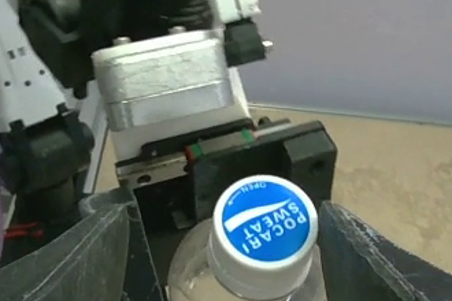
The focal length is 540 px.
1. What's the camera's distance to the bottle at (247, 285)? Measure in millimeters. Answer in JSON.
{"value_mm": 145}
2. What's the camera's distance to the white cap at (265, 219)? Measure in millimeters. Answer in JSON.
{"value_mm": 144}
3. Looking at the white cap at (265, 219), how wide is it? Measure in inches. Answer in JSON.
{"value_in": 1.1}
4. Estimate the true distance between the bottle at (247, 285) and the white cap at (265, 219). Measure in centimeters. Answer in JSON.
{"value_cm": 1.8}
